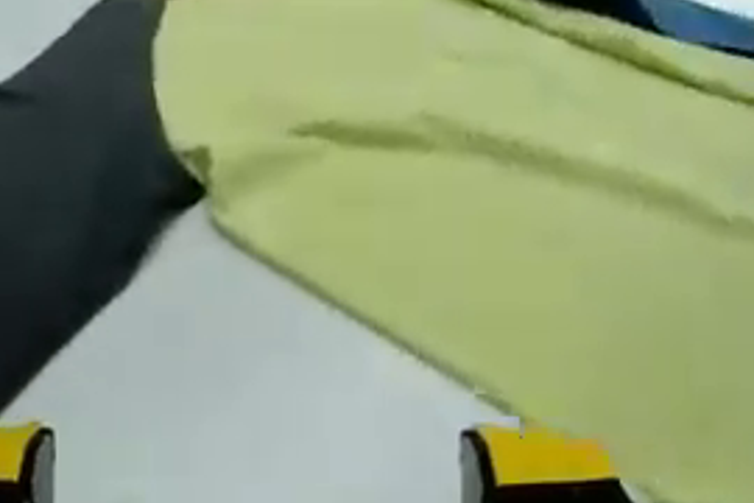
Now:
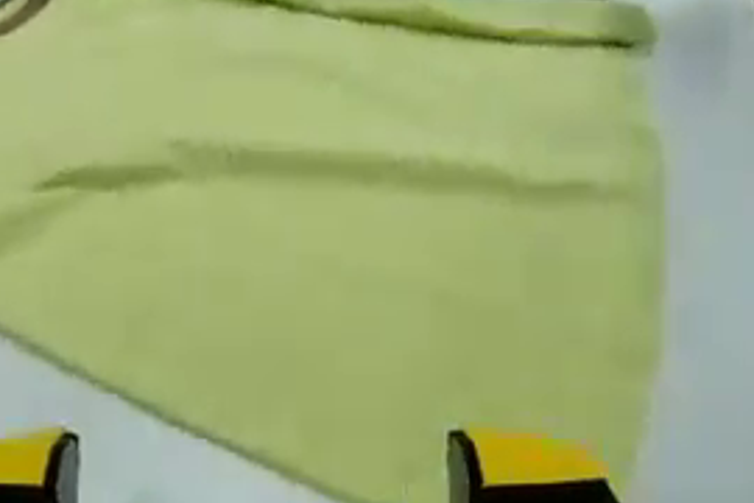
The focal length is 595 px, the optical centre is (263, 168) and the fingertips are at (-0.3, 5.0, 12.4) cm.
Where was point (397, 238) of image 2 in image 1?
[611, 240]
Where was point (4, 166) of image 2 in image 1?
[247, 106]
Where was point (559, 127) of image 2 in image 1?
[740, 172]
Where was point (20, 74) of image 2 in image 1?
[257, 25]
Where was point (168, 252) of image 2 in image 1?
[419, 214]
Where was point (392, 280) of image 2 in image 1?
[605, 275]
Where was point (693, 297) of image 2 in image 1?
out of view
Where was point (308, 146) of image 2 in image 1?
[536, 146]
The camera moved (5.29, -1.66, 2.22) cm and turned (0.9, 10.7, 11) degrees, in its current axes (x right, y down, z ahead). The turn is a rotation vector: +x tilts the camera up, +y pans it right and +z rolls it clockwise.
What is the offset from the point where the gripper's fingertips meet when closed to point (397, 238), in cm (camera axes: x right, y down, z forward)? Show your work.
Match in image 1: (611, 240)
Lens distortion: too large to triangulate
Estimated depth ≈ 20.1 cm
Right of the camera = (x - centre x) × depth / focal length = (397 - 263) × 20.1 / 595 = 4.5 cm
Down from the camera = (y - centre y) × depth / focal length = (238 - 168) × 20.1 / 595 = 2.4 cm
Offset = (right, down, depth) - fingertips = (4.5, 2.4, 20.1) - (-0.3, 5.0, 12.4) = (4.8, -2.6, 7.7) cm
Is that point where the fingertips would close? no
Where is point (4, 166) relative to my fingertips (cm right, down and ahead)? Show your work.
Match in image 1: (247, 106)
Lens distortion: too large to triangulate
Estimated depth ≈ 24.4 cm
Right of the camera ≈ -11.4 cm
Down from the camera ≈ -0.1 cm
Offset = (right, down, depth) - fingertips = (-11.4, -0.1, 24.4) - (-0.3, 5.0, 12.4) = (-11.1, -5.1, 12.0) cm
Is that point where the fingertips would close? no
